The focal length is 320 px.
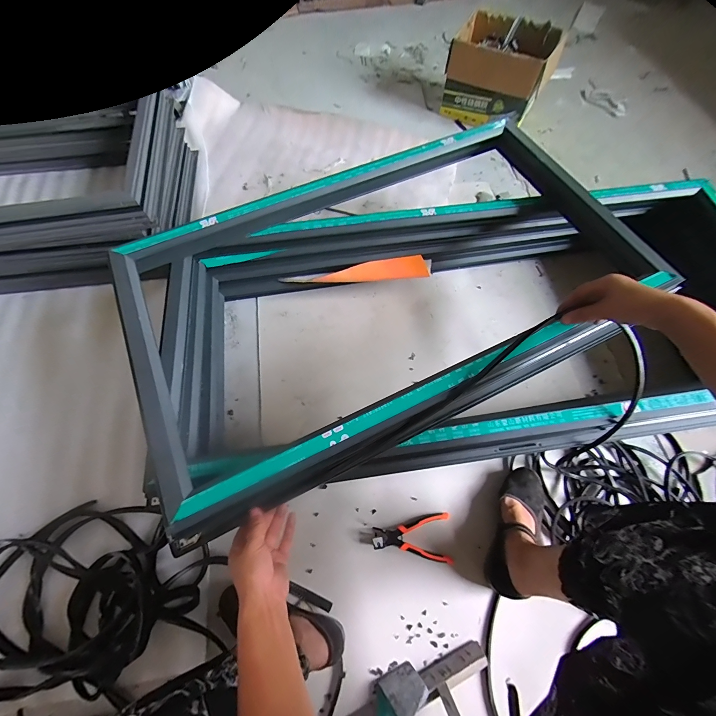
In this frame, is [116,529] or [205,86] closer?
[116,529]

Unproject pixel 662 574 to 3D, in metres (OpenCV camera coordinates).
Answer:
(0.312, 0.222, 0.326)

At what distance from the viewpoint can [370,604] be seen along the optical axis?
0.653m

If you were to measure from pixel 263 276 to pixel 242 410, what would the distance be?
0.362 metres

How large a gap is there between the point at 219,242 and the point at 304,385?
391 mm

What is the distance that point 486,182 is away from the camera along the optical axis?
1.129m

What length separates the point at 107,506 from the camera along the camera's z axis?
717mm

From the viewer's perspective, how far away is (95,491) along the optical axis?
734mm

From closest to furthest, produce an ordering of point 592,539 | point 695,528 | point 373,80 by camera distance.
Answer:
point 695,528 < point 592,539 < point 373,80

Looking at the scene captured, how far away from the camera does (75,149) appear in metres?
1.231

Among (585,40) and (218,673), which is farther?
(585,40)

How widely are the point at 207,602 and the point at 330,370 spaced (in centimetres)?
56.3

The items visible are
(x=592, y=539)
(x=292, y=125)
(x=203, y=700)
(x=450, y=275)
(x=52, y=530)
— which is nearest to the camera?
(x=203, y=700)

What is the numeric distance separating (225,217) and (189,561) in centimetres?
72.6

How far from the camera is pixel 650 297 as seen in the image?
39.2cm

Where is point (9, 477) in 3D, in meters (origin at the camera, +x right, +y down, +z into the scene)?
(-0.823, 0.282, 0.749)

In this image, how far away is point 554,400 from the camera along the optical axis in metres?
0.868

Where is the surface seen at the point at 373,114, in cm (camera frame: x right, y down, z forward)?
(6.3, -99.6, 129.9)

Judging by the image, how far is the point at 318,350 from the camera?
0.878 meters

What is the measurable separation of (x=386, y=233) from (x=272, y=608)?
739 millimetres

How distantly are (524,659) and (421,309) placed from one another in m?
0.877

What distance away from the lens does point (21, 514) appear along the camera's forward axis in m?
0.722

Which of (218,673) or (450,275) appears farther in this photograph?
(450,275)
